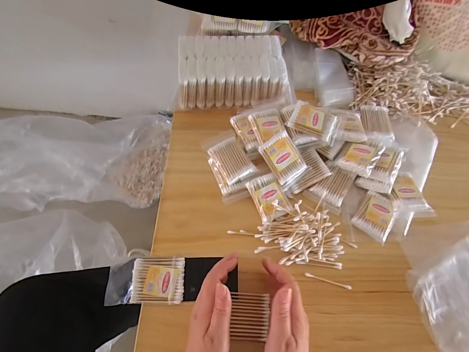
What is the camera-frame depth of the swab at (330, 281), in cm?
41.3
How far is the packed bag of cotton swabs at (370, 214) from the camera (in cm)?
45.4
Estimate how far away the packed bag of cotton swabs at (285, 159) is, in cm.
44.9
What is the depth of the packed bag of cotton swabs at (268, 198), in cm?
44.7
